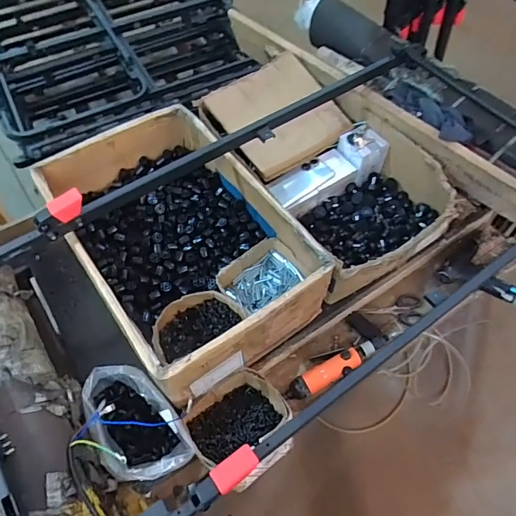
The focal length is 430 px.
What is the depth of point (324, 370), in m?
0.800
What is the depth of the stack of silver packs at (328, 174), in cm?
98.6
